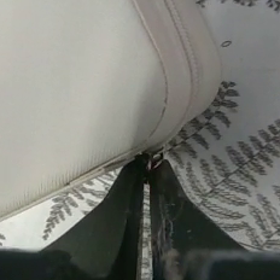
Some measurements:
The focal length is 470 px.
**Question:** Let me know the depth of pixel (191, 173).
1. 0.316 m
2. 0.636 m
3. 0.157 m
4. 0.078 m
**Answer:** 3

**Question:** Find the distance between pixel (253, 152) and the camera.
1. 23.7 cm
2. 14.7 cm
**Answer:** 2

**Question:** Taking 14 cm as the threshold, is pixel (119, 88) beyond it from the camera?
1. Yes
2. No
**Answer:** 2

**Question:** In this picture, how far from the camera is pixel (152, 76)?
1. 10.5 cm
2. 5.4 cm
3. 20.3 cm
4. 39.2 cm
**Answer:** 1

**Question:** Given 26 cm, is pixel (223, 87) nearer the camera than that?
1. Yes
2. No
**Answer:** 1

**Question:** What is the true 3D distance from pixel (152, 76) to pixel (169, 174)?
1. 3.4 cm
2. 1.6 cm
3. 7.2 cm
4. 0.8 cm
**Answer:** 1

